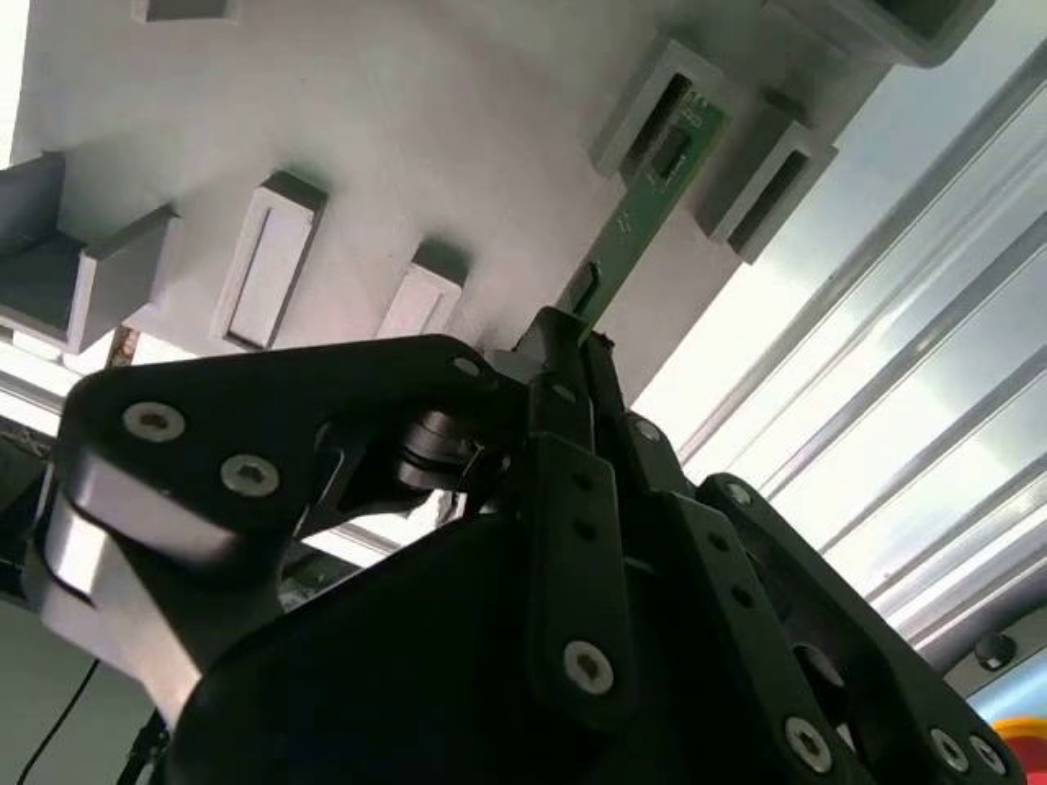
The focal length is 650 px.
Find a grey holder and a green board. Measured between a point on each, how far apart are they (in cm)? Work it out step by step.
Grey holder: at (110, 282), depth ≈ 17.7 cm
Green board: at (689, 134), depth ≈ 15.1 cm
Gap in the image plane ≈ 15.6 cm
Depth gap = 17.7 − 15.1 = 2.6 cm
Straight-line distance = √(gap in the image plane² + depth gap²) = √(15.6² + 2.6²) = 15.8 cm
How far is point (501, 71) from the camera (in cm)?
17.3
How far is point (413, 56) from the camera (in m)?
0.172
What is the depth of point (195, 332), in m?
0.218
